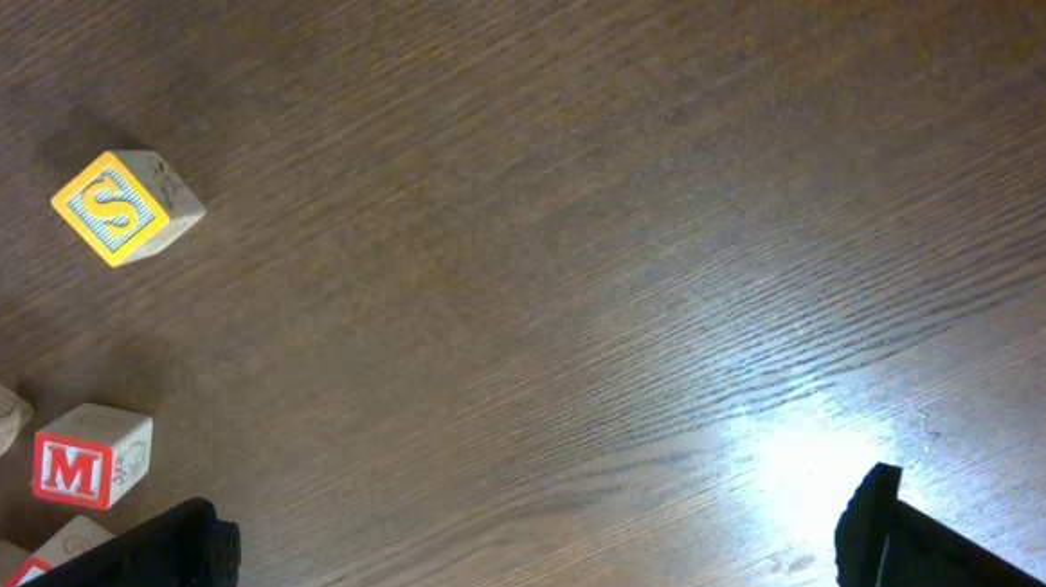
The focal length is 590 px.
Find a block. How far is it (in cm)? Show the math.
Location: (128, 206)
Edge pixels: (87, 242), (172, 167)
Apparent size = √((172 - 87)² + (242 - 167)²) = 113 px
Actual size ≈ 4.1 cm
Depth = focal length × actual size / apparent size = 590 × 4.1 / 113 = 21.4 cm
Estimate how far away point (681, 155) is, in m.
0.24
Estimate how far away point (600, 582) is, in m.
0.30
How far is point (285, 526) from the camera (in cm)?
28.0
